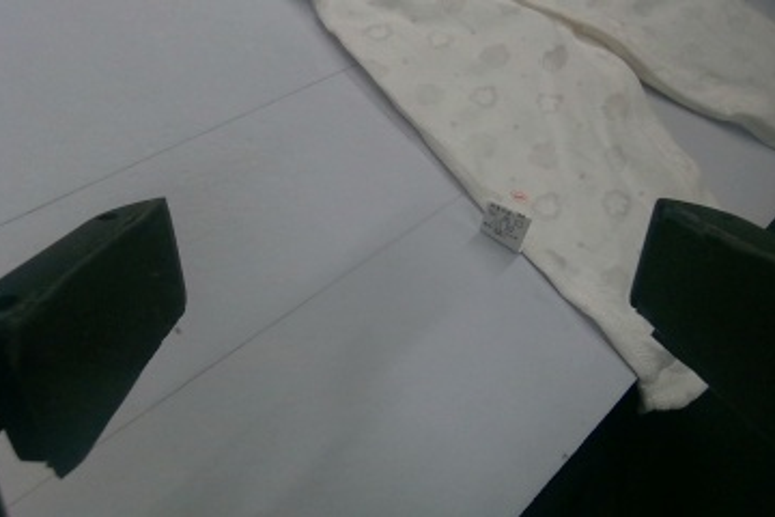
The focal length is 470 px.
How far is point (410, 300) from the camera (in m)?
0.19
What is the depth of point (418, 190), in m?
0.21
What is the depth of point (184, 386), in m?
0.16
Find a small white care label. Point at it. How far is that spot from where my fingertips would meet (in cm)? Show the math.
Where the fingertips would meet: at (395, 238), depth ≈ 10.8 cm
Small white care label: at (506, 222), depth ≈ 19.7 cm
Forward = object depth - fingertip depth = 19.7 - 10.8 = 8.9 cm
Right of the fingertips ≈ 5.1 cm
Down from the fingertips ≈ -1.0 cm
Straight-line distance = sqrt(forward^2 + right^2 + down^2) = sqrt(8.9^2 + 5.1^2 + (-1.0)^2) = 10.3 cm
